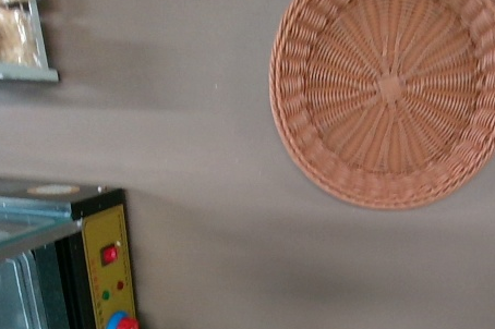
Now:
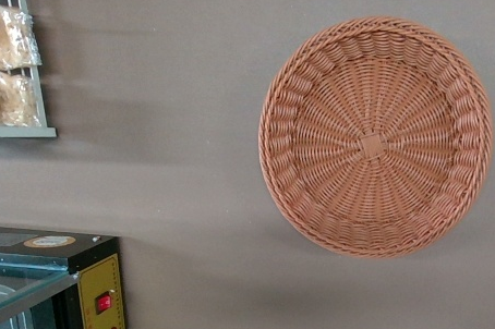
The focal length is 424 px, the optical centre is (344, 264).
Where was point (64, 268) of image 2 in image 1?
[68, 214]
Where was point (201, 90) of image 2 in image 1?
[208, 29]
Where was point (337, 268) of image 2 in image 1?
[350, 222]
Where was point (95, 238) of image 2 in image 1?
[100, 187]
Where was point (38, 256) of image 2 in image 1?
[41, 201]
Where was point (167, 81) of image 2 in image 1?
[173, 19]
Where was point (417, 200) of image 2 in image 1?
[436, 149]
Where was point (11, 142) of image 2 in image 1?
[12, 86]
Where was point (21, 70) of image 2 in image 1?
[19, 4]
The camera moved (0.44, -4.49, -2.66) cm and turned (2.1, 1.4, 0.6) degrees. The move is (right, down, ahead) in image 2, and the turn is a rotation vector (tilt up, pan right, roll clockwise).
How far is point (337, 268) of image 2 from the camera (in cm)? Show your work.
Same point in image 1: (350, 222)
Lens distortion: small
Without the rotation = (350, 222) rotated by (-2.1, -1.4, -0.6) degrees = (339, 238)
Parallax in y = 238 − 268 = -30 px
Pixels from centre = 238 − 264 = -26 px
Depth = (focal length × move down − pixels from centre × move ahead) / parallax = (424 × (-4.49) − (-26) × (-2.66)) / (-30) = (-1903.76 − 69.16) / (-30) = -1972.92 / (-30) = 65.8 cm
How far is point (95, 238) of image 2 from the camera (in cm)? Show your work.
Same point in image 1: (100, 187)
Lens distortion: small
Without the rotation = (100, 187) rotated by (-2.1, -1.4, -0.6) degrees = (87, 205)
Parallax in y = 205 − 238 = -33 px
Pixels from centre = 205 − 264 = -59 px
Depth = (focal length × move down − pixels from centre × move ahead) / parallax = (424 × (-4.49) − (-59) × (-2.66)) / (-33) = (-1903.76 − 156.94) / (-33) = -2060.7 / (-33) = 62.4 cm
